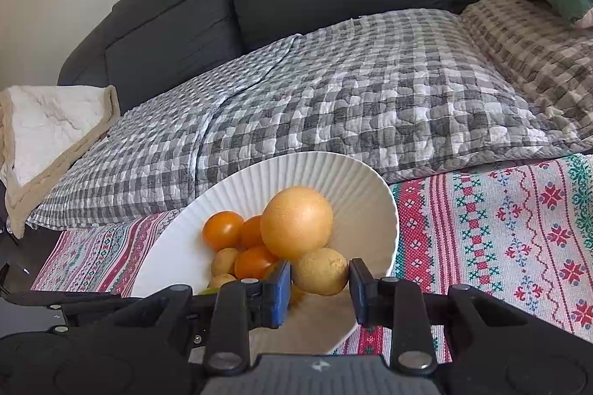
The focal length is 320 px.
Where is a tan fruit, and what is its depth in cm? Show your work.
Pixel: (321, 271)
Edges: (320, 248), (320, 295)
Size in the image = 295 - 248 = 47 px
True size ≈ 2.1 cm
Distance from the camera = focal length · true size / size in the image = 320 · 2.1 / 47 = 14.3 cm
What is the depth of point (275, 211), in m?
0.20
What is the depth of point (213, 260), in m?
0.24
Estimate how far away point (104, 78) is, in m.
0.95
